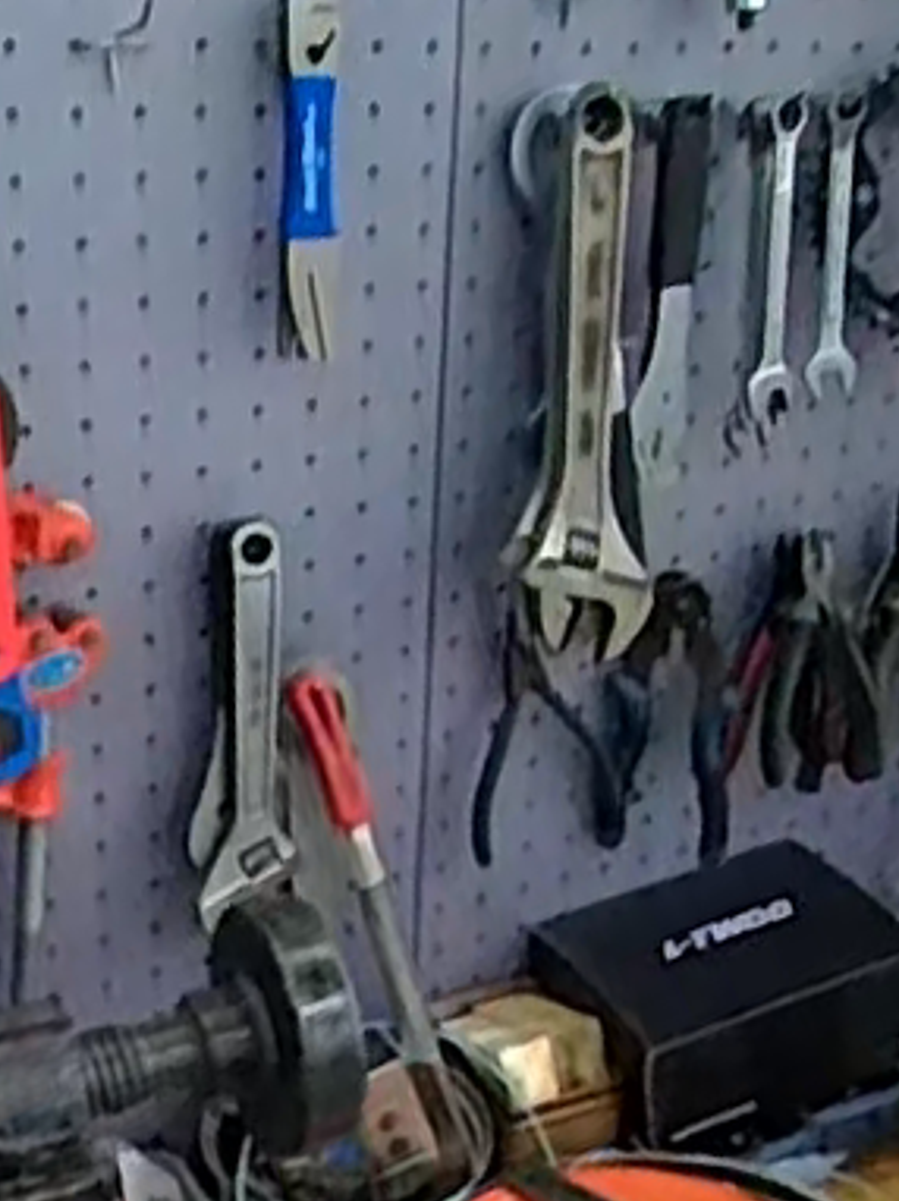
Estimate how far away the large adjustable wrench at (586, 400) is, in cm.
91.4
